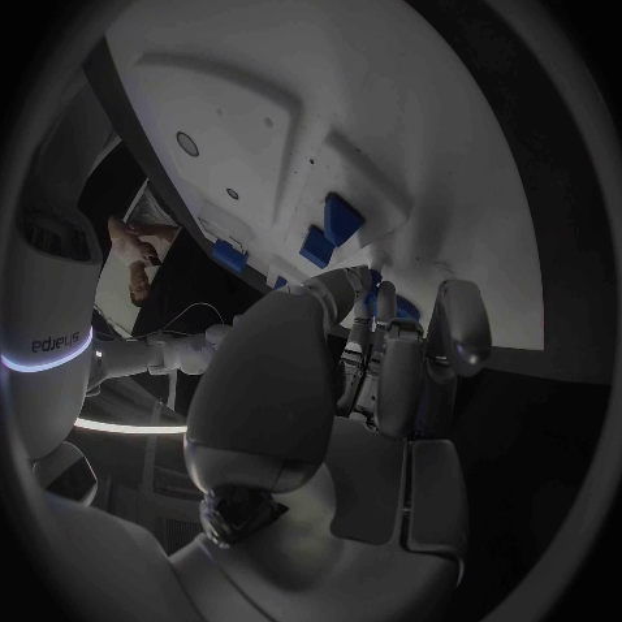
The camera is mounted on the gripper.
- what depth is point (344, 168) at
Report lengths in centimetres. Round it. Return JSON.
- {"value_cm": 7}
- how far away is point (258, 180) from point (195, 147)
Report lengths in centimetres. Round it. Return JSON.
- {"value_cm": 5}
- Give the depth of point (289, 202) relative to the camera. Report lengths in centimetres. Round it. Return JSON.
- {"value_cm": 12}
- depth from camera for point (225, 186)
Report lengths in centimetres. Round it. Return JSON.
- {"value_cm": 12}
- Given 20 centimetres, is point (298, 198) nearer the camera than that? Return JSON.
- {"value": true}
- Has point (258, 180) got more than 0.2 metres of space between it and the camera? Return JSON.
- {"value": false}
